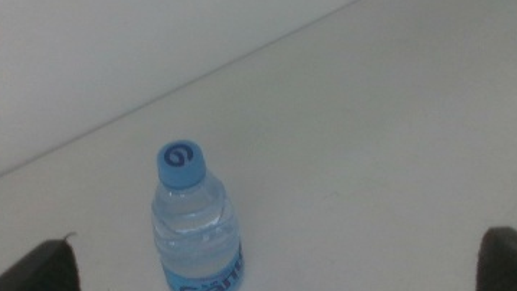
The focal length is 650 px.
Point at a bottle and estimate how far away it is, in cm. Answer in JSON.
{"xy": [196, 231], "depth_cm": 45.1}
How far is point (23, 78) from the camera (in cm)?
59.7
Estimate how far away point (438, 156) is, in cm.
62.5
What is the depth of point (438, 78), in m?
0.697
